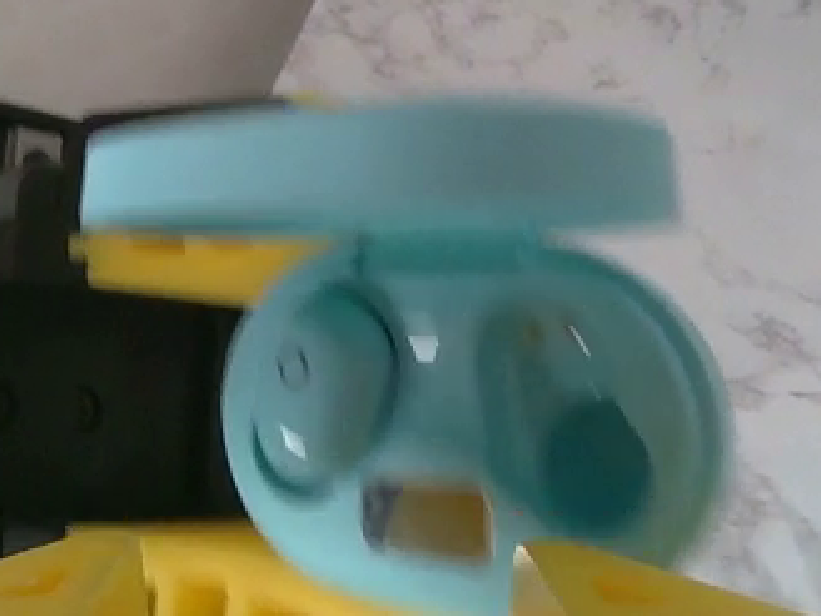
Suppose I rotate this shot 90° counterclockwise to make it portrait. Will the tiny teal rounded earbud near x=326, y=406 sit lower or higher in the frame than the lid near x=464, y=164?
lower
If the tiny teal rounded earbud near x=326, y=406 were picked up and set down right beside the lid near x=464, y=164, would it have moved mostly toward the camera or away from the camera?
toward the camera
Two claims: the lid near x=464, y=164 is to the left of the tiny teal rounded earbud near x=326, y=406, or the lid near x=464, y=164 is to the right of the tiny teal rounded earbud near x=326, y=406, from the camera's view. Which direction appears in the false claim: right or left?
left
